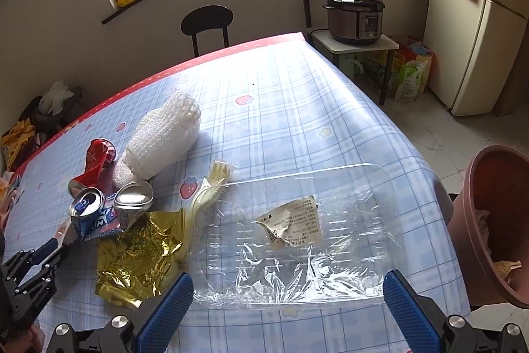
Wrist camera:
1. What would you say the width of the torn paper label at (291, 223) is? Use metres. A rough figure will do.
about 0.05 metres
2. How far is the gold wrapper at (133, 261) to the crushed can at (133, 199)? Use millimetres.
about 68 millimetres
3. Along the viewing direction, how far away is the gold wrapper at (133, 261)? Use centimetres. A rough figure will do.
about 21 centimetres
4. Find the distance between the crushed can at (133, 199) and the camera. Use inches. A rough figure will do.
about 9 inches
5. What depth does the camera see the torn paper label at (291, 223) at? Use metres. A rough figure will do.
about 0.21 metres
